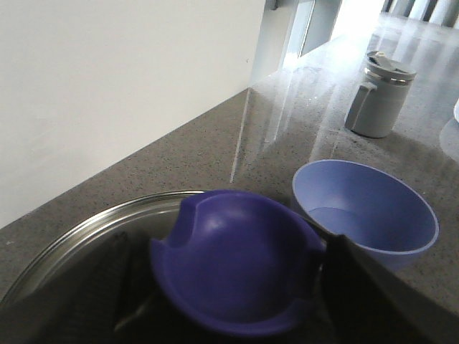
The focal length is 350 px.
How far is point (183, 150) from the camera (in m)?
0.513
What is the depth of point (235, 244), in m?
0.131
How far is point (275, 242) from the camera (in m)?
0.131
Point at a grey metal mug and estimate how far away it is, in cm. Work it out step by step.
Location: (378, 102)
Edge pixels: (362, 134), (393, 60)
Apparent size = √((393 − 362)² + (134 − 60)²) = 80 px
Physical size ≈ 14.1 cm
Depth = focal length × physical size ÷ apparent size = 350 × 14.1 ÷ 80 = 61.7 cm
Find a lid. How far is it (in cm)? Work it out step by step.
Location: (392, 69)
Edge pixels: (368, 57), (412, 79)
Apparent size = √((412 − 368)² + (79 − 57)²) = 49 px
Physical size ≈ 8.4 cm
Depth = focal length × physical size ÷ apparent size = 350 × 8.4 ÷ 49 = 60.0 cm
